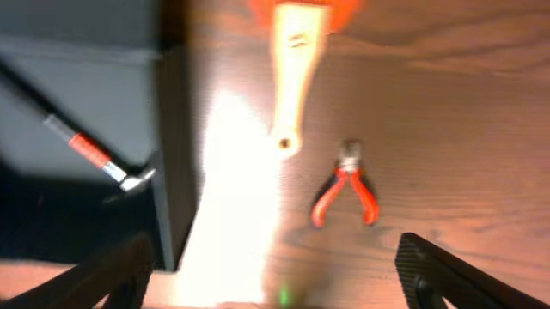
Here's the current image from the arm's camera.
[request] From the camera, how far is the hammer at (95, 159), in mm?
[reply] 267
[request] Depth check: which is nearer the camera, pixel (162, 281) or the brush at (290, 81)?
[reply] brush at (290, 81)
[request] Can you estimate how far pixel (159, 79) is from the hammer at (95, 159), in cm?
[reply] 15
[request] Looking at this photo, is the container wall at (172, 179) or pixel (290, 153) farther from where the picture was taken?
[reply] pixel (290, 153)
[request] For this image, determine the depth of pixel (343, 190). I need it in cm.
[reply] 29
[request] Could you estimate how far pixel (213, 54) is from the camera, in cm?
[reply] 23
